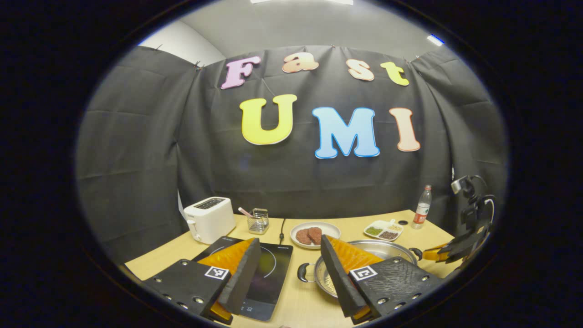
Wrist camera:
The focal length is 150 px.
Of the two, the surface at x=374, y=213 and the surface at x=210, y=139, which one is farther back? Return JSON.
Answer: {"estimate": "surface at x=210, y=139"}
depth of the surface at x=281, y=134
(Unit: inches) Return JSON.
Answer: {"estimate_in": 31.3}
If you measured straight from the surface at x=374, y=213 to the surface at x=210, y=139 with a ruler, what would you get? (Unit: inches) Return JSON.
Answer: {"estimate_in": 45.8}
From the camera, how far is the surface at x=169, y=141? (Unit: inches) Return JSON.
Answer: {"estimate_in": 29.0}
Estimate how far the surface at x=281, y=134 lies from the surface at x=235, y=180 in the physical scene. (Unit: inches) Return JSON.
Answer: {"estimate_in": 16.5}
